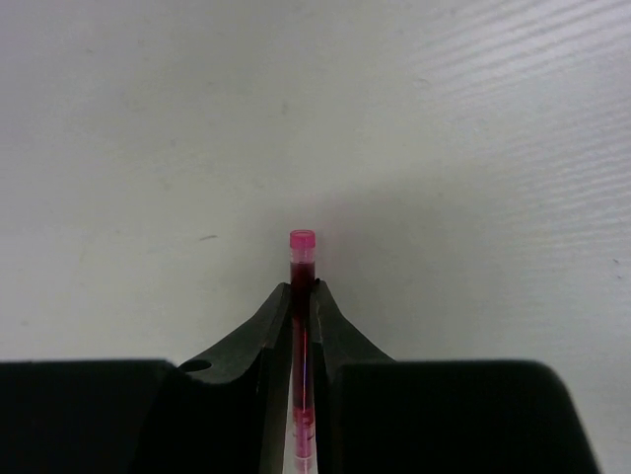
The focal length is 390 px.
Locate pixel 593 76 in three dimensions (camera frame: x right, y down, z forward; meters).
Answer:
(0.083, -0.049, 0.116)

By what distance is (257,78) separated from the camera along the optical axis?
14.9 centimetres

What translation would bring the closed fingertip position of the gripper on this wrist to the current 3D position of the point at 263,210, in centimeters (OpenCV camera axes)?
(-1.7, -3.1, 1.3)

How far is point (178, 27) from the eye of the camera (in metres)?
0.155

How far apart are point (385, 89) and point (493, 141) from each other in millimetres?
41

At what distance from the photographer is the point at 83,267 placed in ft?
0.667

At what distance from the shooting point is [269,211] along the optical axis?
0.529 ft

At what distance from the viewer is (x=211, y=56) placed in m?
0.153

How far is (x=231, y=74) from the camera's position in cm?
15.2

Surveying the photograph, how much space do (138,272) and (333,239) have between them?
0.103m

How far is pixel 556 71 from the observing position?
119 mm

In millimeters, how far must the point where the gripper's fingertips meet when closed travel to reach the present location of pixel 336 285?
17

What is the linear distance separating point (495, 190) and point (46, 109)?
0.670 ft

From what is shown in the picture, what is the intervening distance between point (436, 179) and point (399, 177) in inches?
0.50

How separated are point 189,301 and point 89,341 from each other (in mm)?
78

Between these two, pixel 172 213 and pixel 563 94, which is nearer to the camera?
pixel 563 94

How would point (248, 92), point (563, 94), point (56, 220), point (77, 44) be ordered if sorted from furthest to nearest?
point (56, 220), point (77, 44), point (248, 92), point (563, 94)

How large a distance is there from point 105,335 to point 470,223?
0.193 meters

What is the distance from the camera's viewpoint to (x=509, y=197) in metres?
0.132

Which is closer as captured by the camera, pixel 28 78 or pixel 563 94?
pixel 563 94

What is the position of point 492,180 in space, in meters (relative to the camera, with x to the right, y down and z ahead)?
(0.060, -0.020, 0.132)

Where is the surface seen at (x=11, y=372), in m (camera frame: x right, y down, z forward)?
(-0.027, 0.012, 0.034)

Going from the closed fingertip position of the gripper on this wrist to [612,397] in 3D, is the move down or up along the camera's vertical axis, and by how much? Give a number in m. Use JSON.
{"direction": "down", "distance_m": 0.037}

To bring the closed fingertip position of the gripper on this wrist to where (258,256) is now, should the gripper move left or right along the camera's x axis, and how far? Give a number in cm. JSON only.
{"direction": "left", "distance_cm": 2.0}

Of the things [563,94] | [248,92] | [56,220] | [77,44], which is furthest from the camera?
[56,220]

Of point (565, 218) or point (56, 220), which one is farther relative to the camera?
point (56, 220)

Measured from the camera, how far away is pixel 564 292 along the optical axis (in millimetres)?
133
